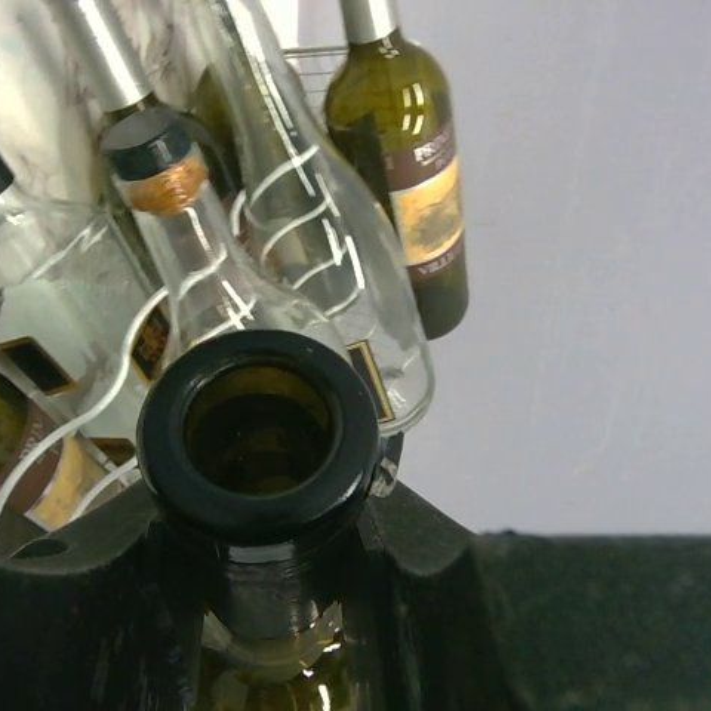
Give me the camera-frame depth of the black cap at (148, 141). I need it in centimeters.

Approximately 17.8 cm.

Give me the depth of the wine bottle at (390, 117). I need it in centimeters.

Approximately 31.6 cm.

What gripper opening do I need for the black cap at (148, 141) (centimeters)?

roughly 2.6 cm

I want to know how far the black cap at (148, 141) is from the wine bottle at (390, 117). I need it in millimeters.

About 179 mm.

